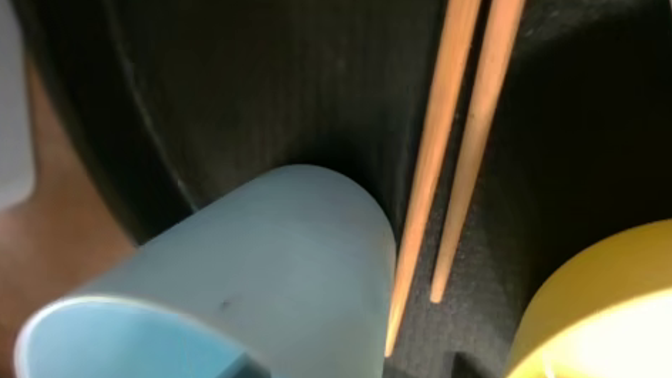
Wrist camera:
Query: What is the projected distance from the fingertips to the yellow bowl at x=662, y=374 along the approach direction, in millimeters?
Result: I'd say 43 mm.
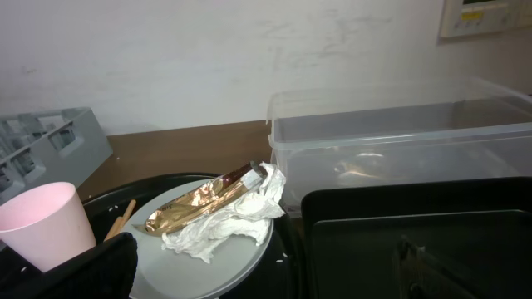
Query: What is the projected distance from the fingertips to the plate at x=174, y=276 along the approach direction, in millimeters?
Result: I'd say 128 mm.
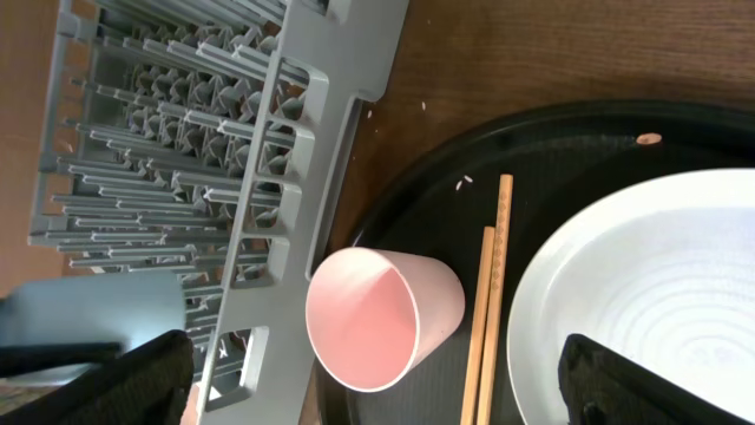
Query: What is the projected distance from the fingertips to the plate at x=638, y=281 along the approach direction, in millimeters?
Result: I'd say 95 mm.
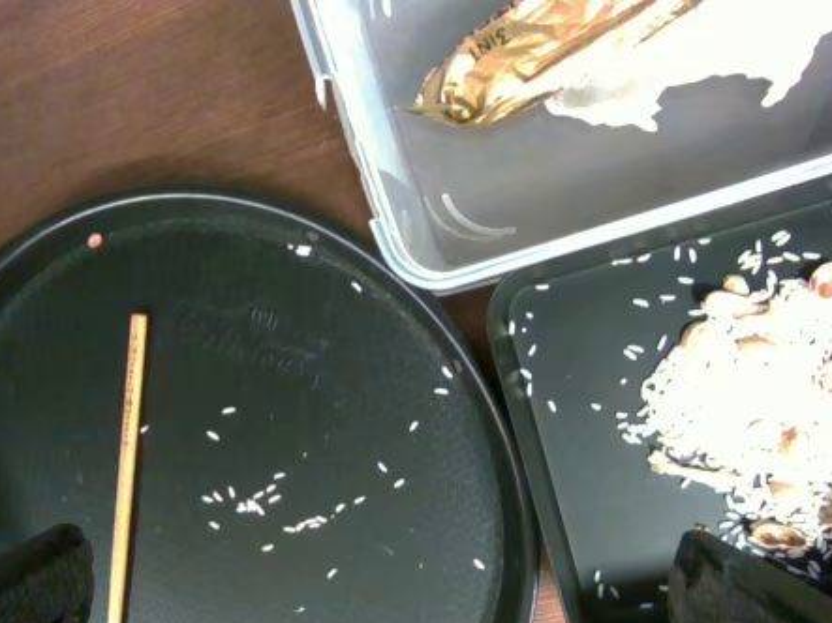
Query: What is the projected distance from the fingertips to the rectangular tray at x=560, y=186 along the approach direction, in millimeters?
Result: I'd say 217 mm.
